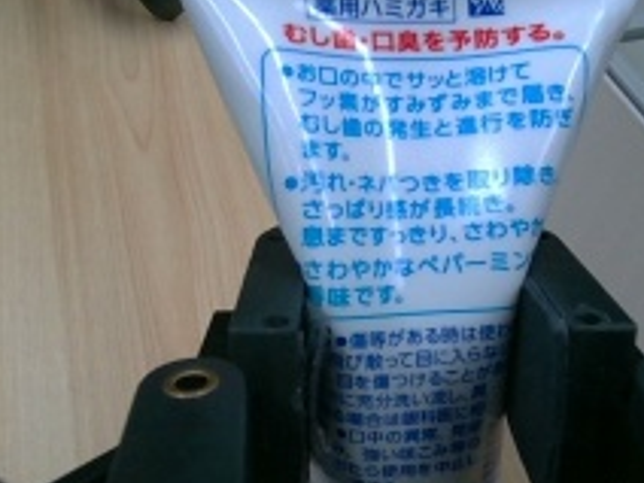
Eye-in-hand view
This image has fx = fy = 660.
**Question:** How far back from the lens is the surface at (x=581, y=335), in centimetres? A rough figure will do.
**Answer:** 7 cm

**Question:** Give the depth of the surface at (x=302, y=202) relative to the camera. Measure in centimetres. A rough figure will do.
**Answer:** 8 cm

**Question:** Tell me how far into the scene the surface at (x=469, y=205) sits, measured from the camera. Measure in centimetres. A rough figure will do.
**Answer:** 8 cm

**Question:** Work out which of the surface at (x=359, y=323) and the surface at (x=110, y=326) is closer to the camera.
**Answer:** The surface at (x=359, y=323)

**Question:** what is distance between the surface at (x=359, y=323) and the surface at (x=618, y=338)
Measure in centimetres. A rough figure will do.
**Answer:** 3 cm

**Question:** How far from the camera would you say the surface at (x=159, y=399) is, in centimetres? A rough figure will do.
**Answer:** 7 cm

